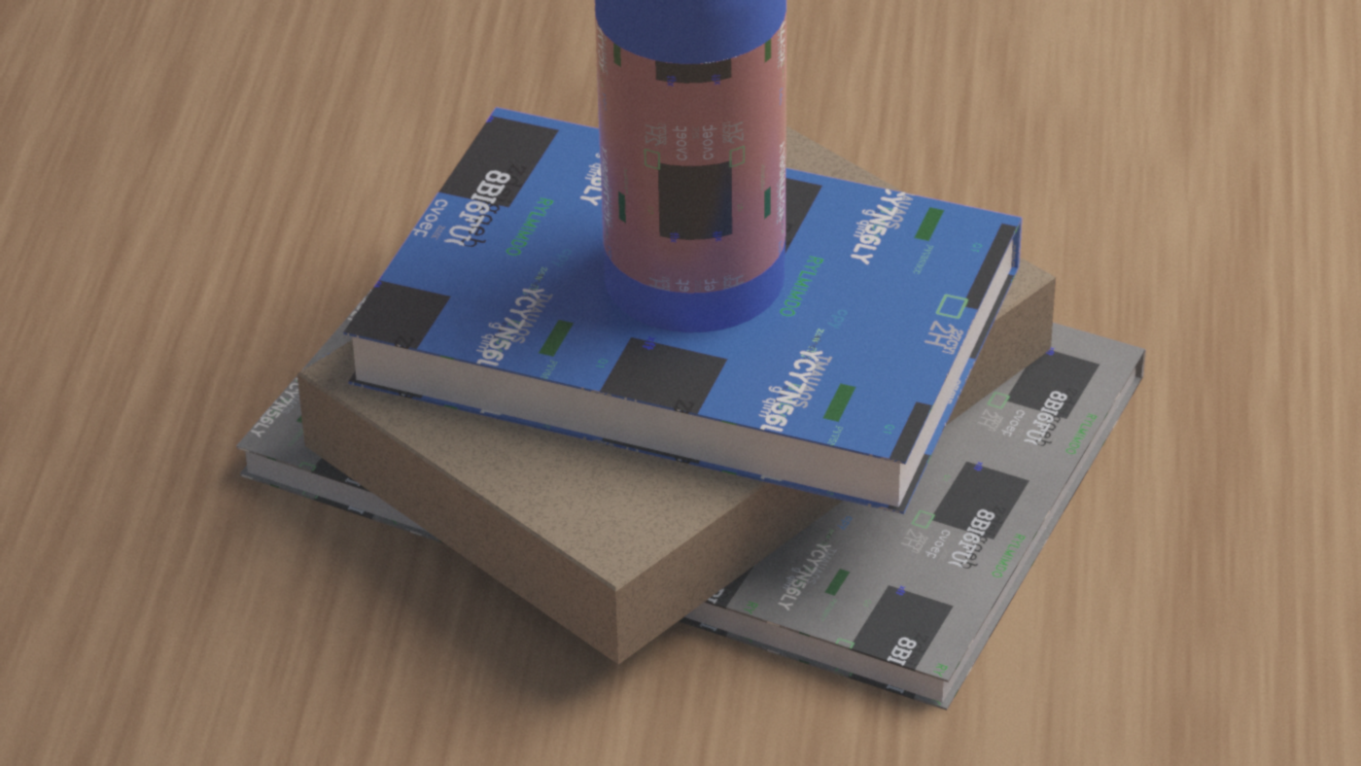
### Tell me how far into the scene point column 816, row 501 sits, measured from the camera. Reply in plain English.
In camera coordinates, point column 816, row 501 has a depth of 103 cm.

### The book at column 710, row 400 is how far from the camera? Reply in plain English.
The camera depth at the book at column 710, row 400 is 100 cm.

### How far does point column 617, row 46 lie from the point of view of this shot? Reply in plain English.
Point column 617, row 46 appears at a camera distance of 97 cm.

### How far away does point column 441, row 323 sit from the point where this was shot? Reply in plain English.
The depth of point column 441, row 323 is 103 cm.

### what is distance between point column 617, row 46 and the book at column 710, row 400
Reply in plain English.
The 3D distance between point column 617, row 46 and the book at column 710, row 400 comes to 11 cm.

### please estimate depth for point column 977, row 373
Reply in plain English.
From the lens, point column 977, row 373 is about 107 cm away.

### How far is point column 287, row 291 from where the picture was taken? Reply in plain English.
From the lens, point column 287, row 291 is about 114 cm away.

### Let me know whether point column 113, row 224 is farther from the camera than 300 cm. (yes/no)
No

